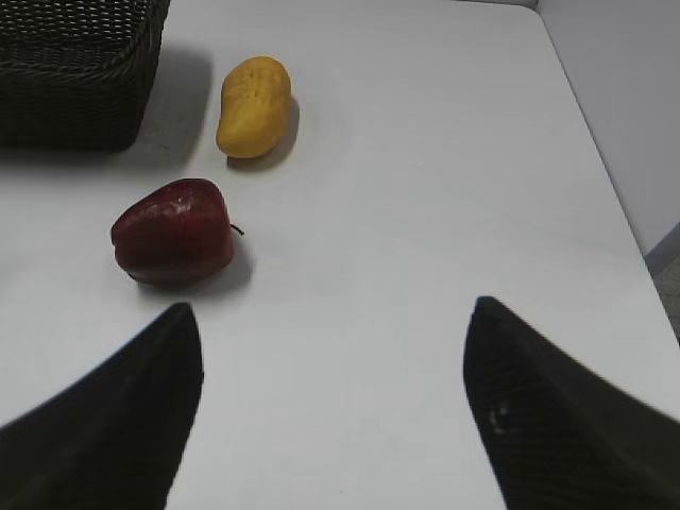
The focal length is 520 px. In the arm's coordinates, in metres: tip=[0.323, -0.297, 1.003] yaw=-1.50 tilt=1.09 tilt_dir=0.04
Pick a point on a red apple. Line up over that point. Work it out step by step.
Red apple: pixel (173, 239)
Spot straight below the gripper: below the picture
Offset right in the picture ≈ -0.091 m
Offset up in the picture ≈ 0.155 m
Picture right, in the arm's axes = (cos(yaw), sin(yaw)) = (cos(-1.50), sin(-1.50)) = (0.071, -0.997)
Picture up, in the arm's axes = (-sin(yaw), cos(yaw)) = (0.997, 0.071)
Move = offset right * picture right + offset up * picture up = -0.091 * (0.071, -0.997) + 0.155 * (0.997, 0.071) = (0.148, 0.102) m
New position = tip + move = (0.323, -0.297) + (0.148, 0.102) = (0.471, -0.195) m
Distance to move = sqrt(0.148^2 + 0.102^2) = 0.180 m
Lined up before moving (within 0.02 m)? 0.180 >= 0.02, so no
